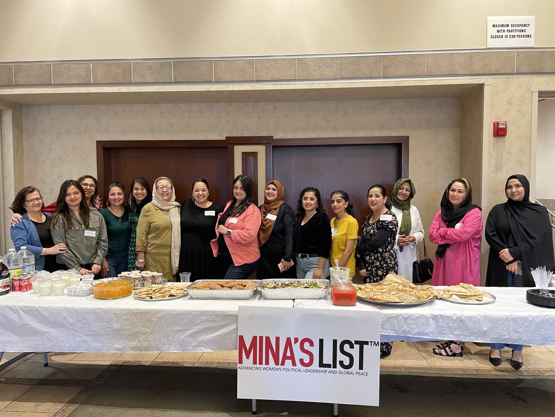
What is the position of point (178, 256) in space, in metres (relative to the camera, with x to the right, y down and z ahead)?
(-0.94, 0.46, 3.42)

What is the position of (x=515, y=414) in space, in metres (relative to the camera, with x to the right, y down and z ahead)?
(1.41, 1.22, 2.14)

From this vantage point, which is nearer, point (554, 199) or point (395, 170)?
point (395, 170)

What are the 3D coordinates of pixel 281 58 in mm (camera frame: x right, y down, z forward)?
(36, -1495, 3611)

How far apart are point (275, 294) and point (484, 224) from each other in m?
2.52

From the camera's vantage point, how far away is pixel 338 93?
3.77m

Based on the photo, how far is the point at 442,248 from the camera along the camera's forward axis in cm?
314

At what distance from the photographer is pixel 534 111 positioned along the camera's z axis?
3.47 metres

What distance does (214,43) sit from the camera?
12.0ft

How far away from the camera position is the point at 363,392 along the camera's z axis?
1.93m

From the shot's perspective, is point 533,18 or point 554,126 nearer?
point 533,18

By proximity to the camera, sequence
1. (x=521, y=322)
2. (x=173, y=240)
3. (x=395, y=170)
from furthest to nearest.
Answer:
(x=395, y=170), (x=173, y=240), (x=521, y=322)

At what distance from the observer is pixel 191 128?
165 inches

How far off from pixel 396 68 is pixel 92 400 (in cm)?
372

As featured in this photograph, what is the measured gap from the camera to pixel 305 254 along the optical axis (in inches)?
128

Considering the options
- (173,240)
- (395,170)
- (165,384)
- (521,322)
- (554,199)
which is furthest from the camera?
(554,199)

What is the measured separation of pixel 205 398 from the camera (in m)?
2.34

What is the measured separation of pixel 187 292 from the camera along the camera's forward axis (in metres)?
2.30

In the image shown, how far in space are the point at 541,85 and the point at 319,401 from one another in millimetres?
3538

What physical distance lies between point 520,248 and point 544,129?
5.09m

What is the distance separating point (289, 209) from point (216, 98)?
62.0 inches

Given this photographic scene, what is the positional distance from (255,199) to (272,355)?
240 centimetres

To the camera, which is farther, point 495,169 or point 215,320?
point 495,169
